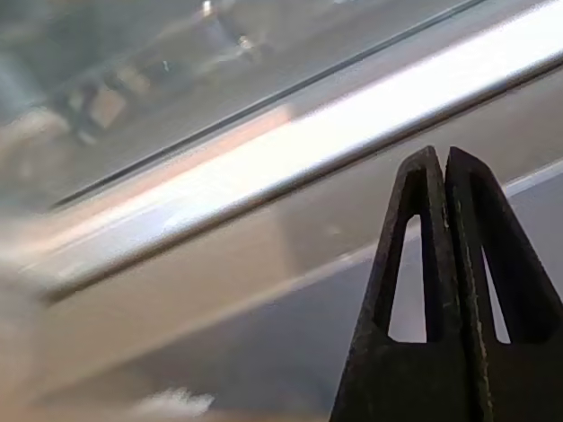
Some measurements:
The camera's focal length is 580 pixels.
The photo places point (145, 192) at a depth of 16 in.
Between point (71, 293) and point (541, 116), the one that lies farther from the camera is point (71, 293).
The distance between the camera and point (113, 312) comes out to 17 in.
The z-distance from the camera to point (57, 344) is 17 in.
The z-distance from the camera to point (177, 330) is 16 in.
